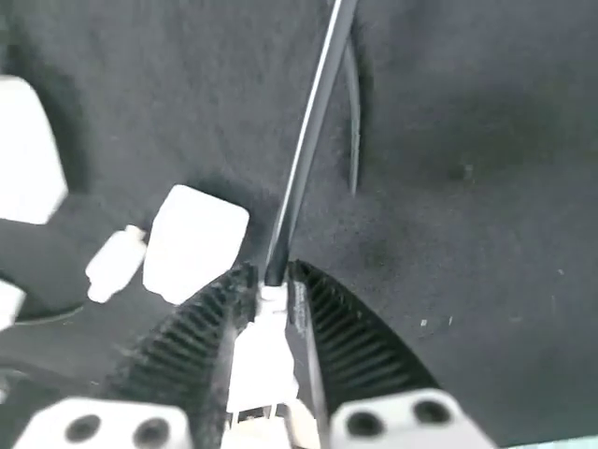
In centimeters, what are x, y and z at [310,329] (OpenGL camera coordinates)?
(0.4, -2.8, -10.6)

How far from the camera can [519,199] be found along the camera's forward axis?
0.148 metres

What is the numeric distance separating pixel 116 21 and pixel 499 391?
0.237m

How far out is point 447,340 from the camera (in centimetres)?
19.9

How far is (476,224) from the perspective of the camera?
156 millimetres

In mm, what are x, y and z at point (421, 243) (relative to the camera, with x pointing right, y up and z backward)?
(49, -10, -164)

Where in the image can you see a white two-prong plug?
(261,348)

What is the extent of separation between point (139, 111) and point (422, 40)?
3.52 inches

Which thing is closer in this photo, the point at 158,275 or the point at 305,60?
the point at 305,60

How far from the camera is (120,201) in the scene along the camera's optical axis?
164 mm

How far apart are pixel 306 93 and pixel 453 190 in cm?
6.1

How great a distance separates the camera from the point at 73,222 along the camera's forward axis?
174 mm

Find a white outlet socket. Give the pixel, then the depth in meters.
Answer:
(192, 241), 0.157 meters

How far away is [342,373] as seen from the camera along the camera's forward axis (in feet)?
0.292

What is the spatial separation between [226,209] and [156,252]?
3.2 centimetres

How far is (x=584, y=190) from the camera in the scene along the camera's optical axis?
14.3 cm

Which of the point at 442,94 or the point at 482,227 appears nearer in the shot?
the point at 442,94

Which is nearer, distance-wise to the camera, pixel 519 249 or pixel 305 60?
pixel 305 60

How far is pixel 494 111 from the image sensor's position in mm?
129

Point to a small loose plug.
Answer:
(113, 262)
